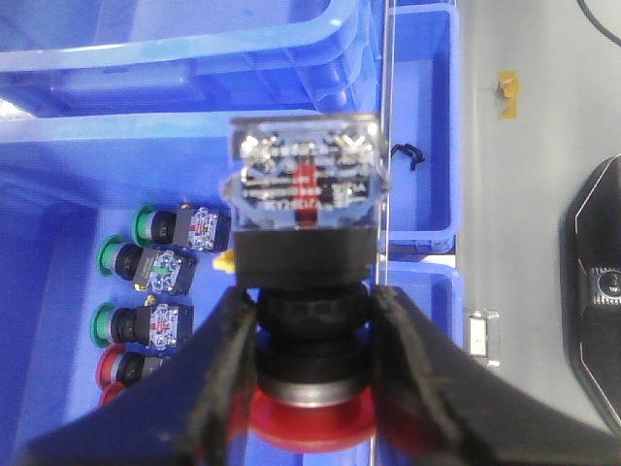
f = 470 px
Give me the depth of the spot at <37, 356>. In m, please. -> 0.435
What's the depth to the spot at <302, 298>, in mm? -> 104
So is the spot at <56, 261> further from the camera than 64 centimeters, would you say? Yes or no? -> no
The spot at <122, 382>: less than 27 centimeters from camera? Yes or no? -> no
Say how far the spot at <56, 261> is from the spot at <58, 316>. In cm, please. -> 5.2
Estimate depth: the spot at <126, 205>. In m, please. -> 0.433
